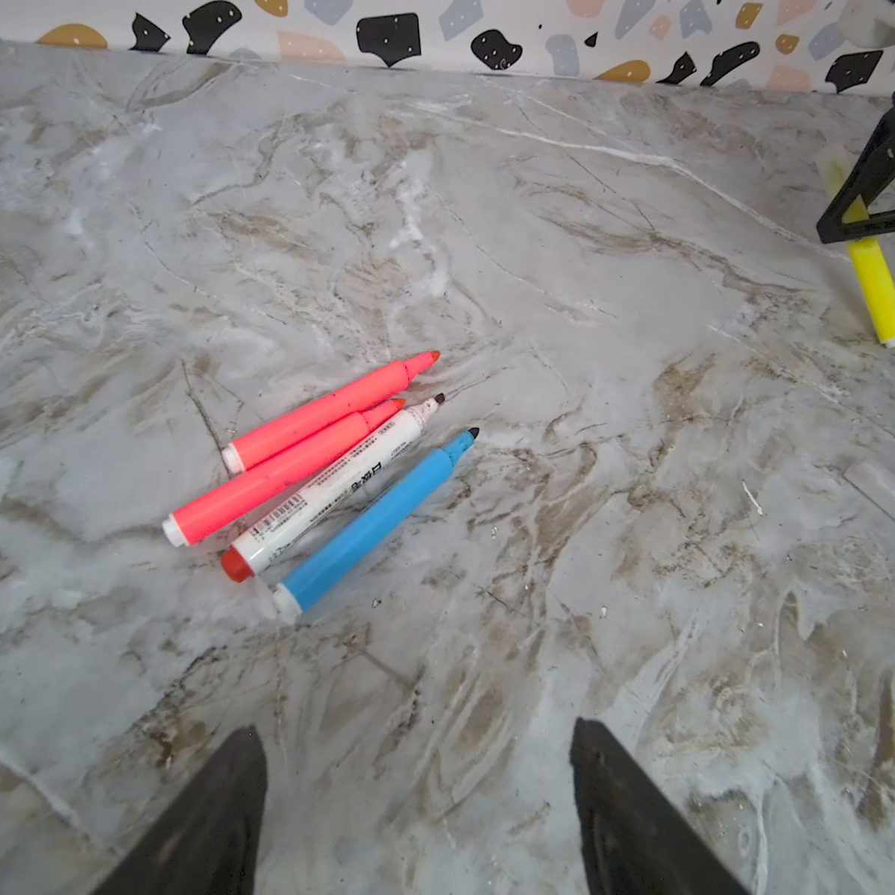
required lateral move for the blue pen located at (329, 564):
Left
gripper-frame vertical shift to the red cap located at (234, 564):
3.7 cm down
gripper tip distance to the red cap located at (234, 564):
13.2 cm
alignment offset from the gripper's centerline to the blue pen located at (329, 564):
3.9 cm to the left, 4.0 cm down
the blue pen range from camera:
20.8 cm
